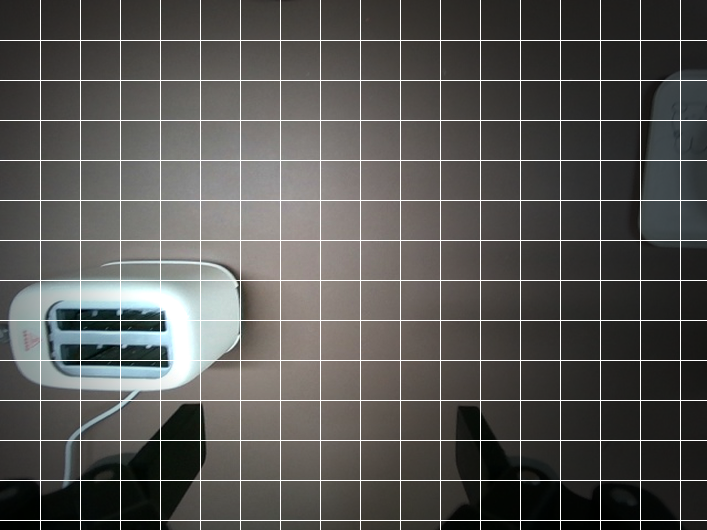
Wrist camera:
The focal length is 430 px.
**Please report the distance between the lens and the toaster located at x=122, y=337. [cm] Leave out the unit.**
47.6

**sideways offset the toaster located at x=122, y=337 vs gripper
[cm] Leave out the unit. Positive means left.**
+25.3

